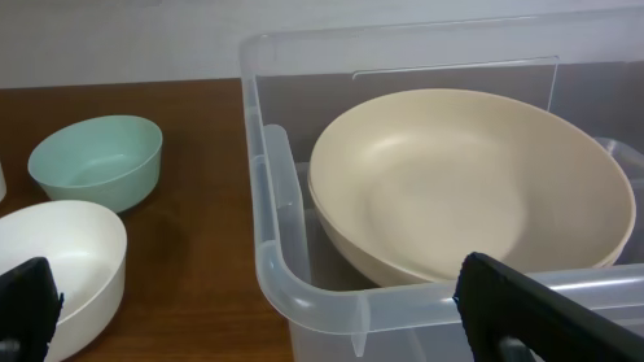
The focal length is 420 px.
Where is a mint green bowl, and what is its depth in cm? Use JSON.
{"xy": [95, 162], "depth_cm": 43.1}
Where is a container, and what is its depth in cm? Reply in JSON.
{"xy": [585, 64], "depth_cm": 38.2}
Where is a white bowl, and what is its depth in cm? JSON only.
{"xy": [66, 231], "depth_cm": 31.5}
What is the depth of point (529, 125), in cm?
33.5
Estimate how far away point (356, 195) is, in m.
0.331
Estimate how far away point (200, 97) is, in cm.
57.7
